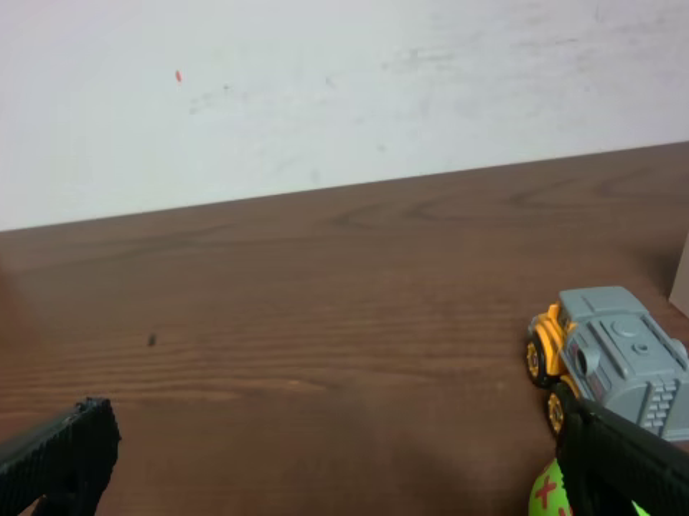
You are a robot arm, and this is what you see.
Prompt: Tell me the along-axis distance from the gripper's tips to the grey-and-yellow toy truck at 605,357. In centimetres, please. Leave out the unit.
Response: 11.2

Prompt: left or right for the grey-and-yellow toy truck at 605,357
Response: right

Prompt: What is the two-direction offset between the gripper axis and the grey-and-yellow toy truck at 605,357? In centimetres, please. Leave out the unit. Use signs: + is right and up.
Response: (13.5, -7.1)

